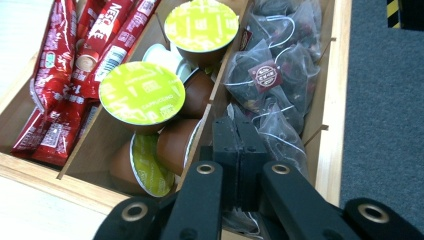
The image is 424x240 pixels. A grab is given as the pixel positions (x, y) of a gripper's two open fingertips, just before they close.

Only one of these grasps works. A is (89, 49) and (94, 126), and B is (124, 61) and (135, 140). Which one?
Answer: B

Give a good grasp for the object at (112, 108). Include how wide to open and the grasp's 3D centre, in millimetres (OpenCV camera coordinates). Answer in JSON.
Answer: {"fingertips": [[122, 61], [146, 141]], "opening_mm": 68, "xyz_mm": [-51, -15, 141]}

